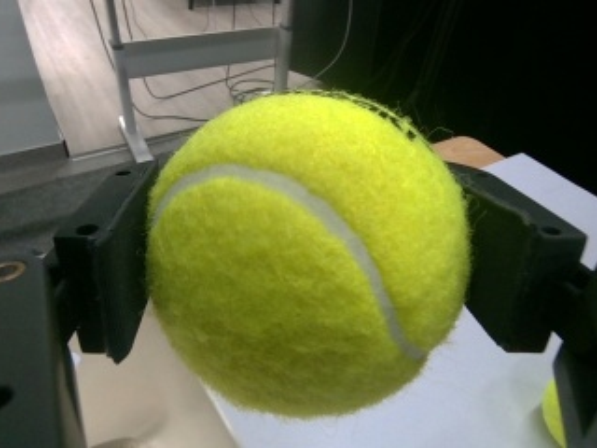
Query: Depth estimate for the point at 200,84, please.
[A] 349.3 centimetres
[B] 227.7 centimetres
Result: [B] 227.7 centimetres
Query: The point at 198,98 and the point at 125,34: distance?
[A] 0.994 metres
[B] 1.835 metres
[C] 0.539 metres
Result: [A] 0.994 metres
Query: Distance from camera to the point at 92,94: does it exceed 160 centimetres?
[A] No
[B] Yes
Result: [B] Yes
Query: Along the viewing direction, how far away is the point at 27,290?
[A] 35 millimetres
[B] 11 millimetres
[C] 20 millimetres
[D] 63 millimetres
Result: [D] 63 millimetres
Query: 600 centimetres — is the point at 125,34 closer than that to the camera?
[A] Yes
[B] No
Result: [A] Yes
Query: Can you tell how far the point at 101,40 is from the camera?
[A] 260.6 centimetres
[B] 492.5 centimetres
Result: [A] 260.6 centimetres
